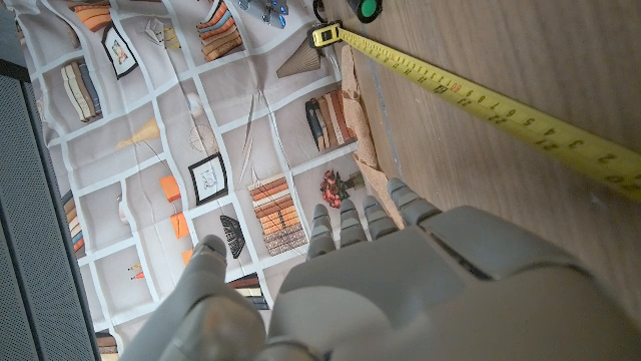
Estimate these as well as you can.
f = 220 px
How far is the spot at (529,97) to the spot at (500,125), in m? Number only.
0.015
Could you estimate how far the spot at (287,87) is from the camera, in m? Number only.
0.593
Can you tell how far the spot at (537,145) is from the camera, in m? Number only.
0.092
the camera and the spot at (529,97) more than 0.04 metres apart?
Yes
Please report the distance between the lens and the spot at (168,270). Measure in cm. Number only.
61.7
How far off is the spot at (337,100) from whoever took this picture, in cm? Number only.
58.3
